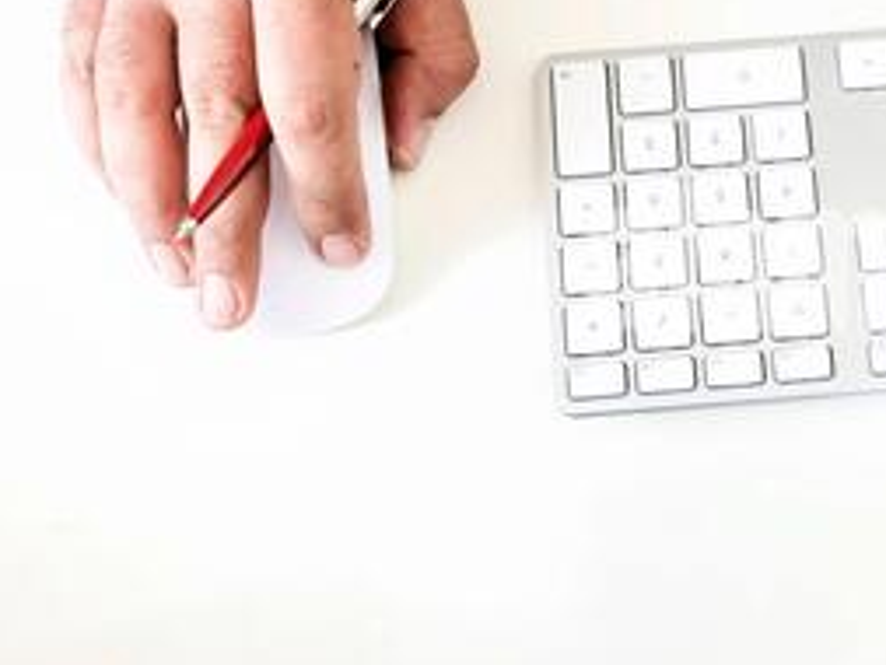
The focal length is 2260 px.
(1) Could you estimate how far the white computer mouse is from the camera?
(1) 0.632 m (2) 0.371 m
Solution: 1
